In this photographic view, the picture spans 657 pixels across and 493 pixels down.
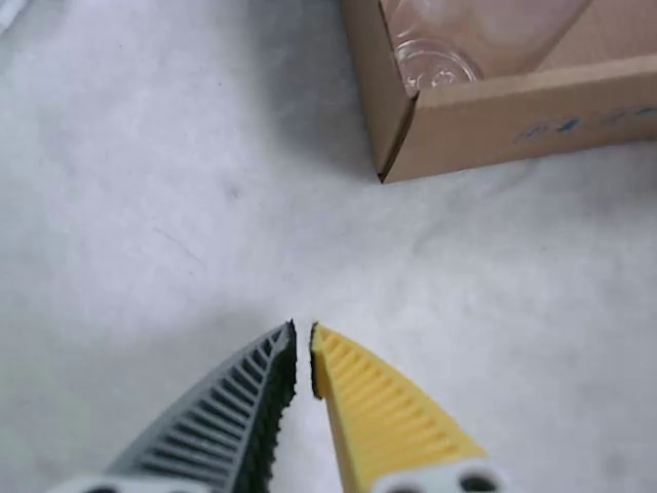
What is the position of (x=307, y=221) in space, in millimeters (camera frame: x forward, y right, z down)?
(153, -7, -9)

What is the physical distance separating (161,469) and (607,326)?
0.14 meters

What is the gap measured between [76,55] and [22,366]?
0.10 meters

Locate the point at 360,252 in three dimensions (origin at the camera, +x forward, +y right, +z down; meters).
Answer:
(0.152, 0.011, 0.001)

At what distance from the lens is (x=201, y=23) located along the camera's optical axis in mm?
163

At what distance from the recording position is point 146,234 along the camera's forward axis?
0.15 meters

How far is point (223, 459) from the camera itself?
0.08 m

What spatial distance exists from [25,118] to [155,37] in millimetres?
51

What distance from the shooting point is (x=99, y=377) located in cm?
14.0

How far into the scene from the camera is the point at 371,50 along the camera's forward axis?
127mm

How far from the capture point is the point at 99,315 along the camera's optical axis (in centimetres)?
14.3

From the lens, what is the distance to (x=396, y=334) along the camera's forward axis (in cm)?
14.8

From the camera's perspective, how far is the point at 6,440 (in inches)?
5.33

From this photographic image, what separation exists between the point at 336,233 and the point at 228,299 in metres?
0.04

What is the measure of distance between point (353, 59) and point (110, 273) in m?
0.11

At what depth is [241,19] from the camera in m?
0.16

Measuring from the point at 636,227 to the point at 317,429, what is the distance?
12.7 centimetres

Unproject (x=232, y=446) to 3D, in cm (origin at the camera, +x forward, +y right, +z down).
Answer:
(8.5, -1.8, 3.6)
